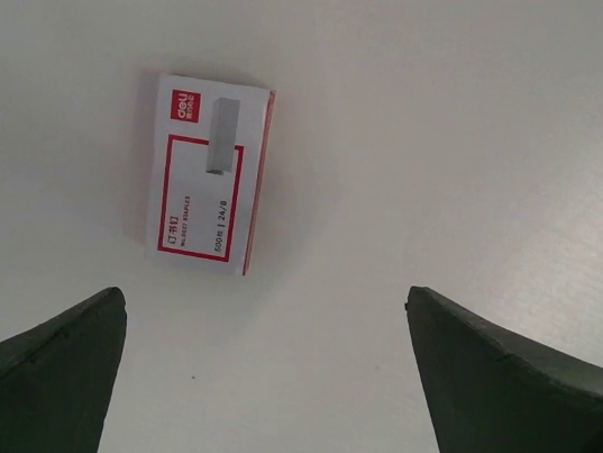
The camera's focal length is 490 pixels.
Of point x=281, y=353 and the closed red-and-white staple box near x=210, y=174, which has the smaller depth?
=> the closed red-and-white staple box near x=210, y=174
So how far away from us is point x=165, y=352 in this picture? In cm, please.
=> 20.2 cm
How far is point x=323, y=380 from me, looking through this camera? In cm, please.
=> 20.6 cm
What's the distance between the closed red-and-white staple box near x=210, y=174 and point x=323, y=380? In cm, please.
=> 10.1 cm
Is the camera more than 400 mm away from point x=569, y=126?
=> no
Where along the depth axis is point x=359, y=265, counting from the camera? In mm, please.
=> 192 mm
